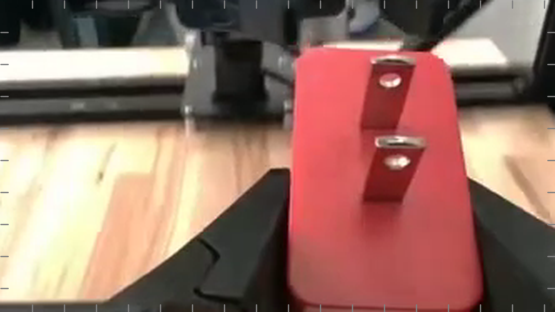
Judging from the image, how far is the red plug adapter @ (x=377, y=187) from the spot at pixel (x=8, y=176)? Around 530 mm.
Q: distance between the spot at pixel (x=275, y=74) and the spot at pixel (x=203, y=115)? Roughly 91 mm.
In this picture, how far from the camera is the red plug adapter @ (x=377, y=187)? Maybe 81 mm.
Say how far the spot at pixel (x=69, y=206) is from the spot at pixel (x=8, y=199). Just about 59 mm.
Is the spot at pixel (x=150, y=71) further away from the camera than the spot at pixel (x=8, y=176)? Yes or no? yes
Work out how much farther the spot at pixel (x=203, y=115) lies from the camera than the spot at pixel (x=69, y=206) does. Around 88 mm deeper.
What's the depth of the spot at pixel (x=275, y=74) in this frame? Around 599 mm.
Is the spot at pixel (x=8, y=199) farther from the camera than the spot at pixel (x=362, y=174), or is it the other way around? Looks like the spot at pixel (x=8, y=199).
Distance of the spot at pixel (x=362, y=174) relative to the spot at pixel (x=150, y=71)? I get 619 mm.
